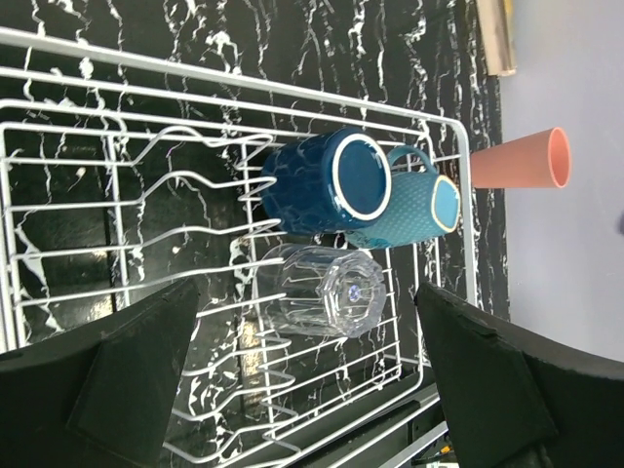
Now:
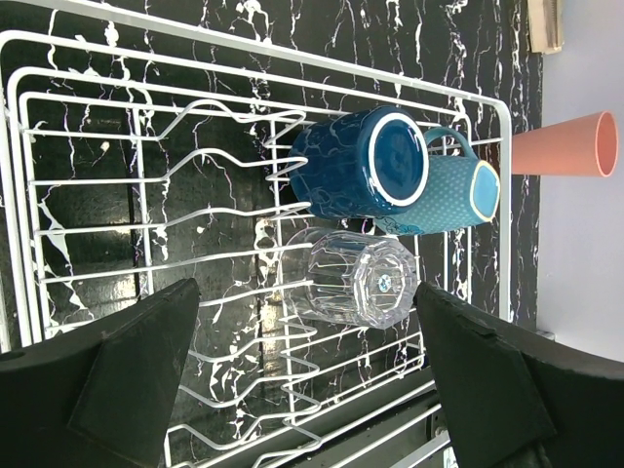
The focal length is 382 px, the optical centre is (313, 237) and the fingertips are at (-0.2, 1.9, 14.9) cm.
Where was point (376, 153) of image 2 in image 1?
[340, 171]
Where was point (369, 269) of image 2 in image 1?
[338, 281]
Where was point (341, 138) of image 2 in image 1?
[308, 158]
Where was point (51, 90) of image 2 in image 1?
[27, 120]
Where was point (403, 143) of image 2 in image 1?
[365, 161]
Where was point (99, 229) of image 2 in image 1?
[76, 252]
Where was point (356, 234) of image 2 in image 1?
[327, 248]
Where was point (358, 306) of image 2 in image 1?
[329, 317]
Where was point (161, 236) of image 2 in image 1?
[137, 257]
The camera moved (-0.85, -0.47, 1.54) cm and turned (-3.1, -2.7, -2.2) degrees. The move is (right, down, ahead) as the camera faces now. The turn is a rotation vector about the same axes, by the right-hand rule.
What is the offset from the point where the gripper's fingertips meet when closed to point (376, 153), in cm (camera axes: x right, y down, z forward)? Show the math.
Same point in image 1: (340, 171)
Lens distortion: small, but the point shifts too little to triangulate reliably
Depth ≈ 27.6 cm
Right of the camera = (x - centre x) × depth / focal length = (376 - 313) × 27.6 / 382 = 4.6 cm
Down from the camera = (y - centre y) × depth / focal length = (153 - 237) × 27.6 / 382 = -6.1 cm
From the fingertips = (right, down, depth) - fingertips = (4.6, -6.1, 27.6) - (-0.2, 1.9, 14.9) = (4.8, -8.0, 12.7) cm
Would the fingertips close on that exact spot? no
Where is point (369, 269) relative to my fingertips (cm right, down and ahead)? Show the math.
Same point in image 1: (338, 281)
Lens distortion: small
With the camera's turn undone = (338, 281) rotated by (3.1, 2.7, 2.2) degrees = (355, 262)
Disparity in x = 355 - 369 = -14 px
Pixels from centre = 355 - 313 = 42 px
Depth = (focal length × move right - pixels from centre × move ahead) / disparity = (382 × (-0.85) - 42 × 1.54) / (-14) = (-324.7 - 64.68) / (-14) = -389.38 / (-14) = 27.8 cm
Right of the camera = (x - centre x) × depth / focal length = (369 - 313) × 27.8 / 382 = 4.1 cm
Down from the camera = (y - centre y) × depth / focal length = (269 - 237) × 27.8 / 382 = 2.3 cm
From the fingertips = (right, down, depth) - fingertips = (4.1, 2.3, 27.8) - (-0.2, 1.9, 14.9) = (4.3, 0.4, 12.9) cm
Would the fingertips close on that exact spot? no
